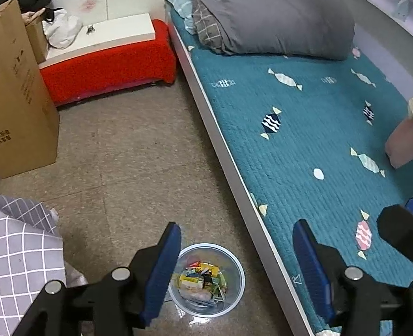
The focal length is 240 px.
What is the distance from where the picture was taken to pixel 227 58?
1016 millimetres

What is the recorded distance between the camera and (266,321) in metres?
0.849

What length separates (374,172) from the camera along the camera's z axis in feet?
2.483

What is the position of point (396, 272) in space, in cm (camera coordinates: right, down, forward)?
(60.2, 34.9, 55.0)

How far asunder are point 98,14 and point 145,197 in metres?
1.158

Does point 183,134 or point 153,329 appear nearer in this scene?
point 153,329

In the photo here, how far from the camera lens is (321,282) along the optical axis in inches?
2.80

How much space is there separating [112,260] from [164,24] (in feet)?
4.418

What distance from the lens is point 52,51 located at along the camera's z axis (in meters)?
1.048

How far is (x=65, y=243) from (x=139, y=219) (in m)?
0.390

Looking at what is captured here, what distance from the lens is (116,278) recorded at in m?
0.076

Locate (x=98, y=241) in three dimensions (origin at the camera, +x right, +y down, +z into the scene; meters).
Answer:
(-0.492, 0.326, 0.979)

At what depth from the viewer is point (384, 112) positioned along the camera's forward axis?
960mm

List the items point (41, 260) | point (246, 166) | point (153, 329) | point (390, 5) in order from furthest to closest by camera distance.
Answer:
point (390, 5) > point (153, 329) > point (246, 166) > point (41, 260)

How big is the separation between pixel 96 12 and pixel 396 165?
1781 mm

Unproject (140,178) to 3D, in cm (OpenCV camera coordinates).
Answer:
(-32.4, 5.2, 116.0)

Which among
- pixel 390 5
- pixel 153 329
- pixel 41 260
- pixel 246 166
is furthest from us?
pixel 390 5

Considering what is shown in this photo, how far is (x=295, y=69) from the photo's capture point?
1040 mm

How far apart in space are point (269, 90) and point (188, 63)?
0.410m

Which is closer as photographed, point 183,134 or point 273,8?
point 273,8

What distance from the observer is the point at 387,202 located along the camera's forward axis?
2.269 feet

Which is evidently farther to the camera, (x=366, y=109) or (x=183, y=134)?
(x=183, y=134)

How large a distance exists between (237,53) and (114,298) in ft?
3.726
